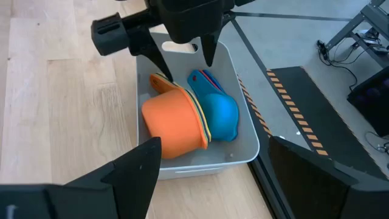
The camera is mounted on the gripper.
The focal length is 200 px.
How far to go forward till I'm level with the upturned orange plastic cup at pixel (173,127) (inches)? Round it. 4
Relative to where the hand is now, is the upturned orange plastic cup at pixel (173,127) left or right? left
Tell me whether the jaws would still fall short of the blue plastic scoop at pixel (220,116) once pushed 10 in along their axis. No
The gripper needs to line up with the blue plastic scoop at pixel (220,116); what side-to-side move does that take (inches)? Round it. right: 1
